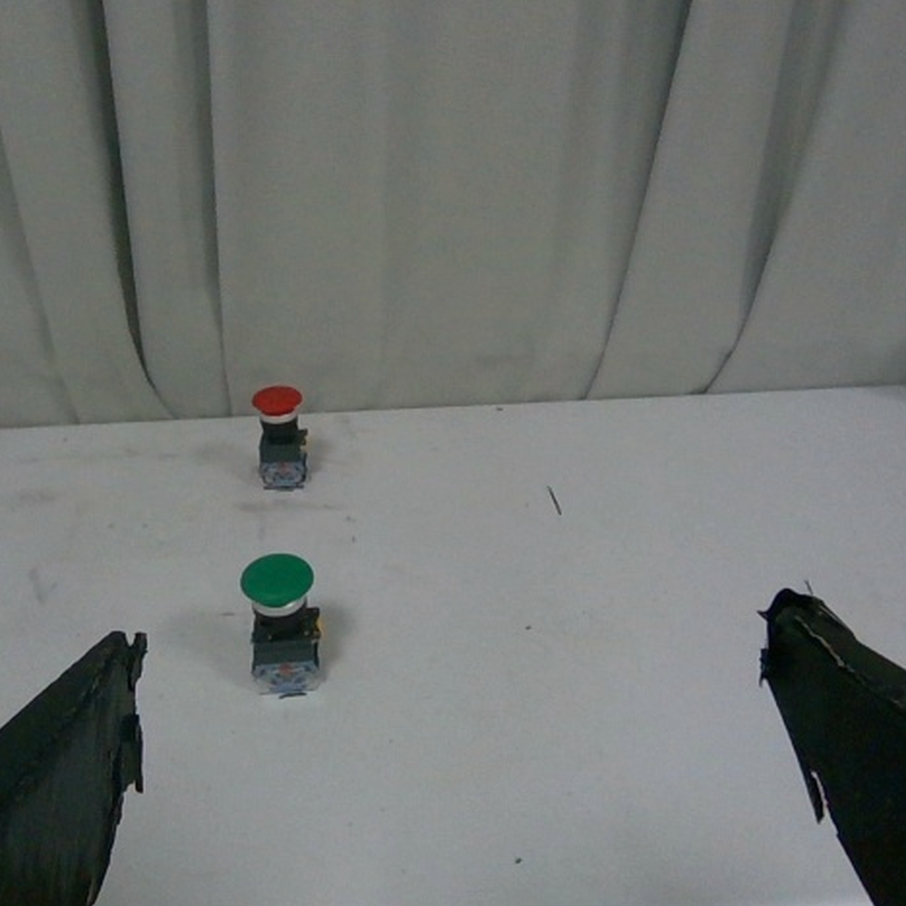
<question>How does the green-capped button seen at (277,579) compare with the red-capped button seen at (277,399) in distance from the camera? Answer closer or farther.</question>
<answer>Closer.</answer>
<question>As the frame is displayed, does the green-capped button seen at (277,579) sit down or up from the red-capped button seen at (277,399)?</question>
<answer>Down.</answer>
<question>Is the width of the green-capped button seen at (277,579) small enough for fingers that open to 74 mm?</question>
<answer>Yep.</answer>
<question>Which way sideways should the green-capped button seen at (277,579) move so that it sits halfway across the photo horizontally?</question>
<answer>Right.</answer>
